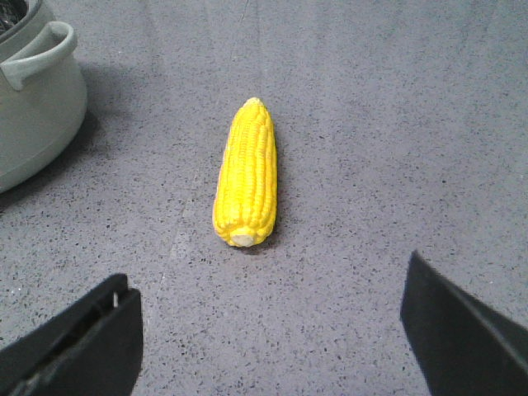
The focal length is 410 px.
How far sideways must you move the gripper to be aligned with the pot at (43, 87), in cm? Count right as positive. Answer: -19.2
Is the pot still farther away than 40 cm along the line the tool tip is pointing? Answer: No.
Give the up/down error between the gripper's forward axis and the pot, measured in the wrist camera view. I need it in cm. Use signs: + is up. Answer: 2.9
What depth does the camera see the corn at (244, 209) at, in cm? Answer: 31.1
Tell me whether the corn is left or right of the end effector. Answer: left
